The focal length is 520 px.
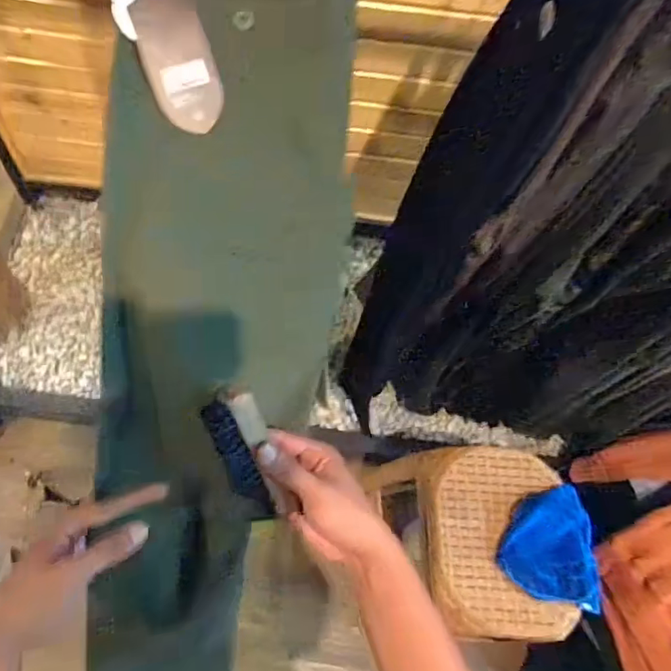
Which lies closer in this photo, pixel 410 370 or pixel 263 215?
pixel 263 215

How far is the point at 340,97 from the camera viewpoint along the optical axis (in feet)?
1.768

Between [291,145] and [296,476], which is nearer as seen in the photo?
[296,476]

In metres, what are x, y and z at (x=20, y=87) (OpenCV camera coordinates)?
(-0.741, -0.583, 1.151)

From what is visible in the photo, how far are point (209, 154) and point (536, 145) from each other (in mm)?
373

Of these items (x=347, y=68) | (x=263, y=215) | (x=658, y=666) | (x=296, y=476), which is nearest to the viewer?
(x=296, y=476)

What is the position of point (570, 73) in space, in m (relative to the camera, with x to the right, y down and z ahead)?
(0.236, -0.268, 0.574)

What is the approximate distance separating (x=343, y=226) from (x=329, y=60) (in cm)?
16.4

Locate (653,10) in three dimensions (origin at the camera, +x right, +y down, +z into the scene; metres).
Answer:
(0.270, -0.280, 0.494)

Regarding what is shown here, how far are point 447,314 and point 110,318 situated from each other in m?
0.662

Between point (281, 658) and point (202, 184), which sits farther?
point (281, 658)

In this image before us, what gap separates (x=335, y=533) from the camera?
0.431 metres

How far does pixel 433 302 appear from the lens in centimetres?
99.6

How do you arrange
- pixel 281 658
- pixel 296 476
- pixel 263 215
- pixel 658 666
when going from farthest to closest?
pixel 281 658, pixel 658 666, pixel 263 215, pixel 296 476

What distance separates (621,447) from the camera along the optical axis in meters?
1.262

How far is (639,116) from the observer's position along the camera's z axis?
58.5 centimetres

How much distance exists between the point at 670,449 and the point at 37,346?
151.3 cm

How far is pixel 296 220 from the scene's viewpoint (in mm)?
594

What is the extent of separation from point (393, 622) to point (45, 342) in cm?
122.2

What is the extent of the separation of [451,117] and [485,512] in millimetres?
653

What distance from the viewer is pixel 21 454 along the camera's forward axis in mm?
1239

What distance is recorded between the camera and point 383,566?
43.0 centimetres

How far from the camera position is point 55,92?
46.19 inches
